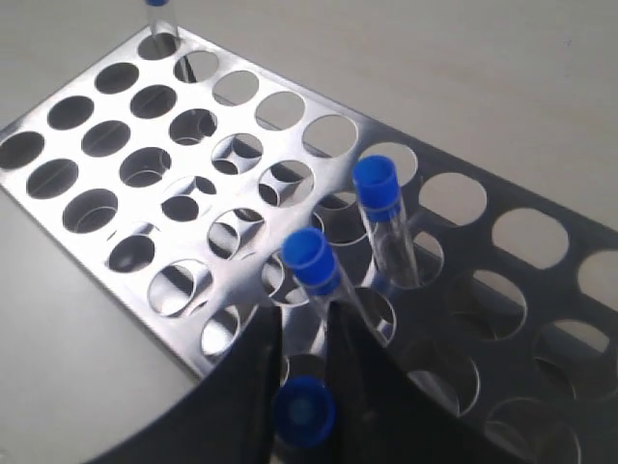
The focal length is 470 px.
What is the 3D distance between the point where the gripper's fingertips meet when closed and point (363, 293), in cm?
3.3

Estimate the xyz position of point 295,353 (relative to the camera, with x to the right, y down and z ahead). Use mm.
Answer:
(-4, 41, 140)

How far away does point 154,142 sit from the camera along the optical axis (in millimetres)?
194

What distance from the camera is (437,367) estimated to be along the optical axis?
13.4cm

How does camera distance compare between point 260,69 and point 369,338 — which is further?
point 260,69

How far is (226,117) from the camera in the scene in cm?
19.7

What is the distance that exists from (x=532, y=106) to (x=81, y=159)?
0.254 metres

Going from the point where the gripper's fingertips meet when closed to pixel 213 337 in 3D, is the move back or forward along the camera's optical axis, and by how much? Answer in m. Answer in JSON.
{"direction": "forward", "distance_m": 0.030}

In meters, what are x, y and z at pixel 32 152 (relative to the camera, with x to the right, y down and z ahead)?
(-0.116, -0.025, 0.202)

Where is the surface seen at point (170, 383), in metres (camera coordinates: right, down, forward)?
(-0.064, 0.080, 0.224)

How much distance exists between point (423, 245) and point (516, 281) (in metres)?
0.029

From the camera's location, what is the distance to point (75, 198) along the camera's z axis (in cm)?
18.2

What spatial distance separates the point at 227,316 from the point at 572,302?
103 mm

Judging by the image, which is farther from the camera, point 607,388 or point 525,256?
point 525,256

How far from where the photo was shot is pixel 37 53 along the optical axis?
39.6 centimetres

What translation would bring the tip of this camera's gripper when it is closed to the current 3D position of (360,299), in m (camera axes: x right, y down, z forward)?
(0.017, -0.005, 0.026)

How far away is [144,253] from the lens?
0.176 m

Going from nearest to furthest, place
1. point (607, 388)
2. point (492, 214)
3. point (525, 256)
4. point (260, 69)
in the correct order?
1. point (607, 388)
2. point (492, 214)
3. point (260, 69)
4. point (525, 256)

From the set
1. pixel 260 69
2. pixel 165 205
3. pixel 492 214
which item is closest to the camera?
pixel 492 214

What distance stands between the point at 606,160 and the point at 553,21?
12.9 cm

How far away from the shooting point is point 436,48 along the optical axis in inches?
13.29

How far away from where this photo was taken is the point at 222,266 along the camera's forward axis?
15.9 cm

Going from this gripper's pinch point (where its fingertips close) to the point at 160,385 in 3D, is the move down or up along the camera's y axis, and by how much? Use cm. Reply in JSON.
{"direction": "down", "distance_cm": 4.9}

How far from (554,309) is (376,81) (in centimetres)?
22.5

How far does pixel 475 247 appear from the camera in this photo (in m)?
0.148

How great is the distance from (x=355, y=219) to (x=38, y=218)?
0.118 metres

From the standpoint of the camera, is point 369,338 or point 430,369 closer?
point 369,338
